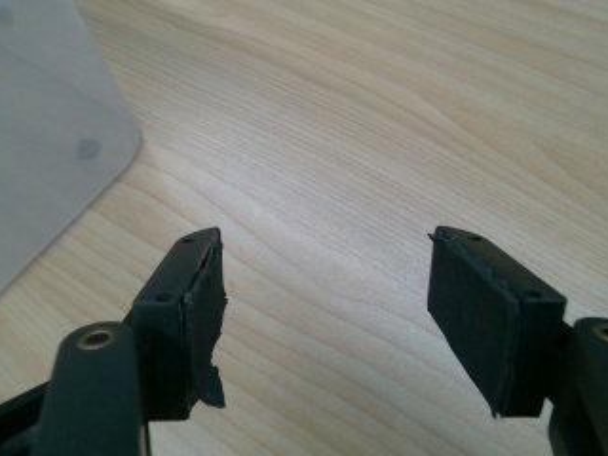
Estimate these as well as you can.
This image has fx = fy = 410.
> The point at [477, 409] or the point at [500, 88]: which one is nearer the camera?
a: the point at [477, 409] b: the point at [500, 88]
a
